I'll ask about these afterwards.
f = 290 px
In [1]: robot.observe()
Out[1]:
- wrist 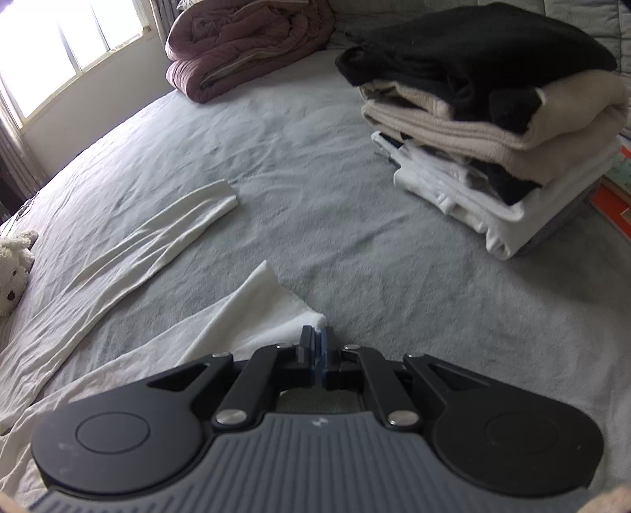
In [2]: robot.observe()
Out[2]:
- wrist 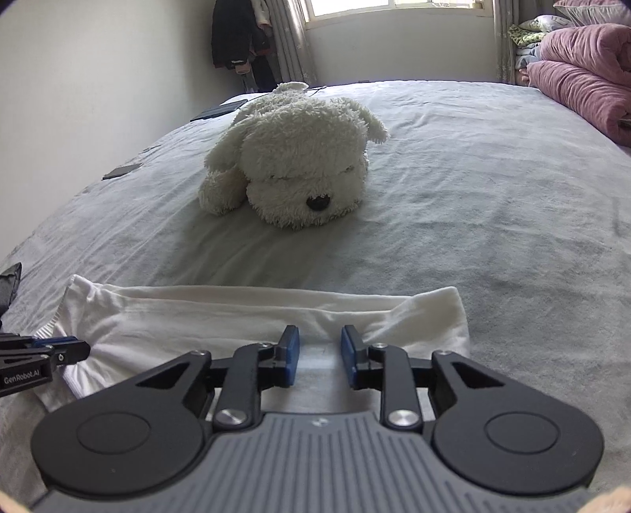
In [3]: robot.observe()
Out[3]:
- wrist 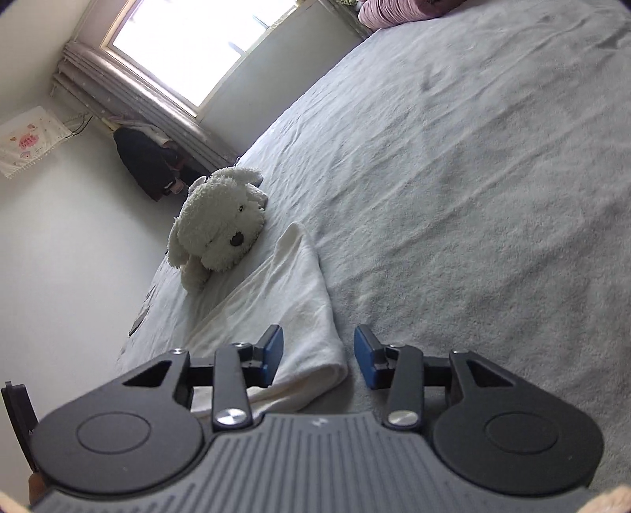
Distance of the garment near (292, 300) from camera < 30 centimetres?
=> Yes
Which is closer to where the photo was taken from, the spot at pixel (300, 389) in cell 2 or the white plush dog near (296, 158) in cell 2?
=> The spot at pixel (300, 389) in cell 2
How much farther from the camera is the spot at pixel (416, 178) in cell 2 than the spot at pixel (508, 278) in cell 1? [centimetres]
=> 14.6 centimetres
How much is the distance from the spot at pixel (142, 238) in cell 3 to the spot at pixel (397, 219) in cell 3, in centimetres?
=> 229.6 centimetres
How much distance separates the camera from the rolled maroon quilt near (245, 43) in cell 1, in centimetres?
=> 64.7 centimetres
